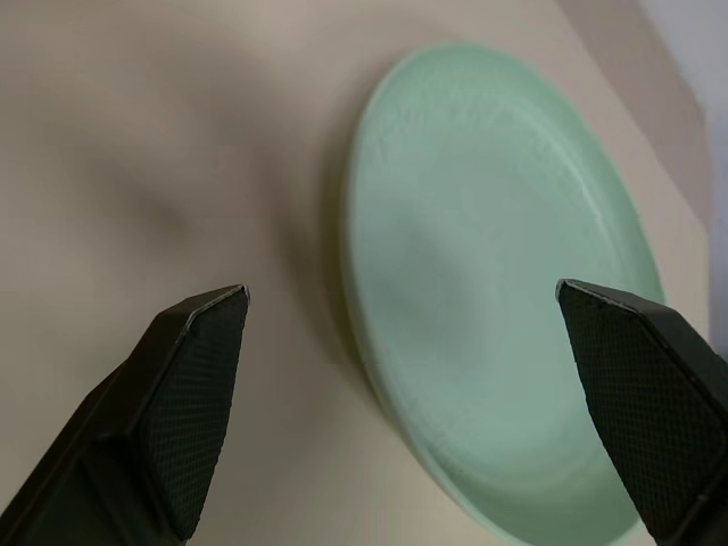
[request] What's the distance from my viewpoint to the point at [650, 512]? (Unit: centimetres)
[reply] 7.1 centimetres
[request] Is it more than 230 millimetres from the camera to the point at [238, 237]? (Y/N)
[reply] N
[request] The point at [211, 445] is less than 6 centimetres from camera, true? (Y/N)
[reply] N
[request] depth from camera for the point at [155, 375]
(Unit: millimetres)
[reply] 63 millimetres
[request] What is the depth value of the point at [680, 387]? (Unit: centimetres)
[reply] 6.3 centimetres
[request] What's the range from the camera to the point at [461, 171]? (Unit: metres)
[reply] 0.196 metres
